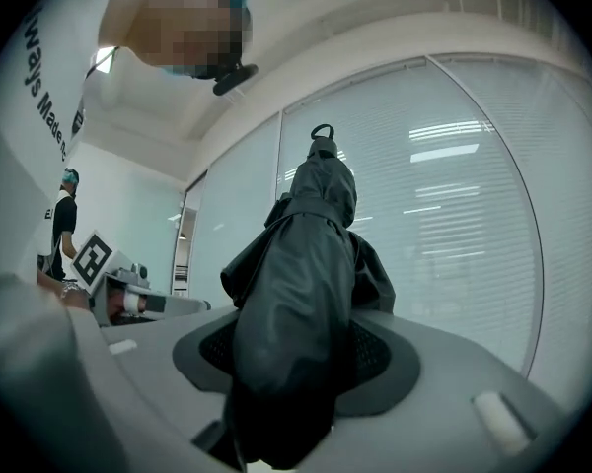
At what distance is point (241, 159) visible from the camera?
1.441 meters

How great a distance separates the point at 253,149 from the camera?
4.449 ft

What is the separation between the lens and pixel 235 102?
2.045 m

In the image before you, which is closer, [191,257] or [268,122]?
[268,122]

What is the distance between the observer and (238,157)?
58.66 inches

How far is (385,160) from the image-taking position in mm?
661

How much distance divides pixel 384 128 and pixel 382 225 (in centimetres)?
59.0

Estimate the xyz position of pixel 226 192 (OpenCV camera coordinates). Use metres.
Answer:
(-0.738, -0.463, 1.466)

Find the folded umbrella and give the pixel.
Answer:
[300,280]

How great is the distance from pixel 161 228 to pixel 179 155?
159.6 centimetres

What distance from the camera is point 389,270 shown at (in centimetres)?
59.0

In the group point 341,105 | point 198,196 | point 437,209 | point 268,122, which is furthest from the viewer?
point 198,196

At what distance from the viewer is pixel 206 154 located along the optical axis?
2156 mm

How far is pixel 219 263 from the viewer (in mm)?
1303

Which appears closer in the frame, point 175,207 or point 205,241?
point 205,241

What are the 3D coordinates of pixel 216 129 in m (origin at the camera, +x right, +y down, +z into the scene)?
(-1.486, -1.979, 2.226)

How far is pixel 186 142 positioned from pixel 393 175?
3.956 m

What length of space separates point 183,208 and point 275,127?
246.2 cm
